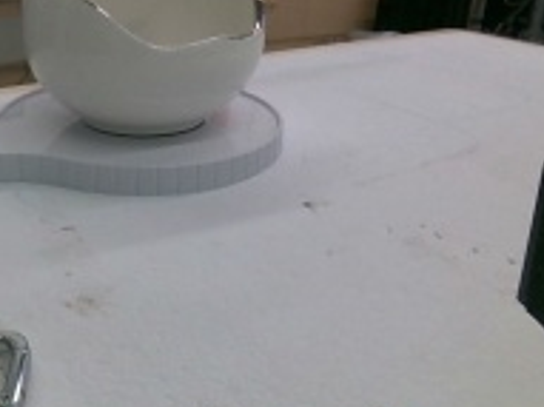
Estimate how far from the lens the spot at pixel <200, 388> is. [centimeters] Write numbers in words.
nineteen centimetres
closer one? the spot at pixel <249, 328> / the spot at pixel <72, 175>
the spot at pixel <249, 328>
Identify whichever of the round white stand at <178, 152> and the spot at pixel <226, 237> lies farther from the camera.
the round white stand at <178, 152>
